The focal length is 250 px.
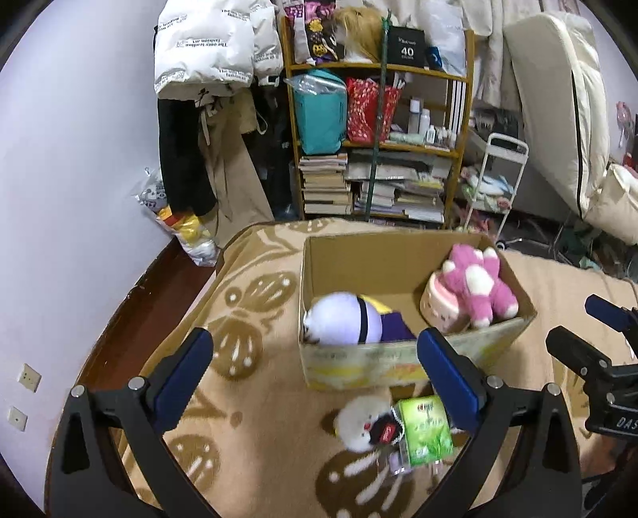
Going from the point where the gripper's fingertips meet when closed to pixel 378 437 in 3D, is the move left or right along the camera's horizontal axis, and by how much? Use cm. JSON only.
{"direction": "right", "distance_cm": 5.9}

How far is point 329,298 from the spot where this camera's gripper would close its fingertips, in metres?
0.087

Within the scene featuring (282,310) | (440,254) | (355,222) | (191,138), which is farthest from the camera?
(191,138)

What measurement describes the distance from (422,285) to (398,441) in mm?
217

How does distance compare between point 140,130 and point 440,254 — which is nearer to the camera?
point 440,254

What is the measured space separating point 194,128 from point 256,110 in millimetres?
284

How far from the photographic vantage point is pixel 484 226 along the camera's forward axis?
42.37 inches

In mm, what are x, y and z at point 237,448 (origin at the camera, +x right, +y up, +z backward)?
(-88, -212, -205)

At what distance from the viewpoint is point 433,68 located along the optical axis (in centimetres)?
62.6

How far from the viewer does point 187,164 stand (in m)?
0.731

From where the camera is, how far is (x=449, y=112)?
0.853 meters

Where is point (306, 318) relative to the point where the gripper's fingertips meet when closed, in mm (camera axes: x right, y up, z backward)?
(-8, -16, -79)

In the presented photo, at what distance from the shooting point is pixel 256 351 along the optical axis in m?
0.305

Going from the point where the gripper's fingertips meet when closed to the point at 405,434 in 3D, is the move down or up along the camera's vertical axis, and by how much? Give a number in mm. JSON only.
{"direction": "down", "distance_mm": 132}

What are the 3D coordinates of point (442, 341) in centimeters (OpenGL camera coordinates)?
(5.4, -3.5, -9.1)

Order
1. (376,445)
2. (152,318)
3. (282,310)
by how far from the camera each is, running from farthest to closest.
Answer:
(152,318) > (282,310) > (376,445)

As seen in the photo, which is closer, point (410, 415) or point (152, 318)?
point (410, 415)

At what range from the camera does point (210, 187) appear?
866 millimetres

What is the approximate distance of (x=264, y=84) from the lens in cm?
66.2

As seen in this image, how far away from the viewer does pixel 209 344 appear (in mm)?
100

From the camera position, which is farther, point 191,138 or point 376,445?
point 191,138

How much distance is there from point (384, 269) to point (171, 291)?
3.346 feet

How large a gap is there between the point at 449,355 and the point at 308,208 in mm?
1046

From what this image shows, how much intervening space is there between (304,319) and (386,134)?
876 millimetres

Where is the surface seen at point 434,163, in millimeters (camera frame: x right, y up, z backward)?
(520, 418, -926)

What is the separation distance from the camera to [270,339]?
0.315 metres

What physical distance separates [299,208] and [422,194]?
562mm
